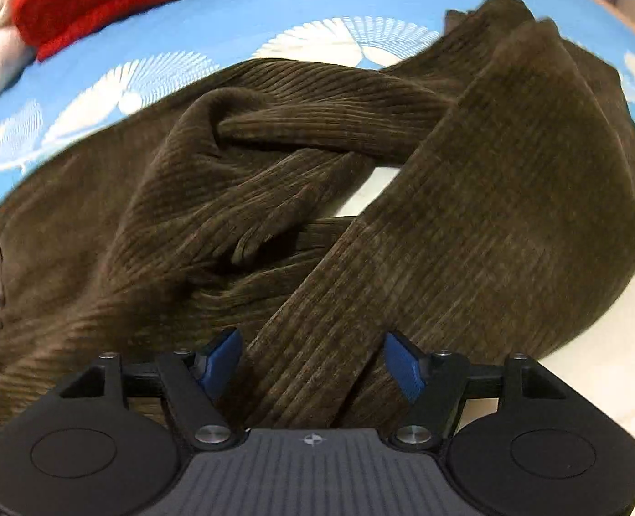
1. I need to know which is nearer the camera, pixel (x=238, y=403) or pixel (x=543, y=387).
Pixel (x=543, y=387)
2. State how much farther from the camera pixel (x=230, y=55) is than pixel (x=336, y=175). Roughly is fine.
164 mm
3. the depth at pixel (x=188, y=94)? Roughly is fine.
278 mm
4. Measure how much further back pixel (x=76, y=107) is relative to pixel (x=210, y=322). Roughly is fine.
207 mm
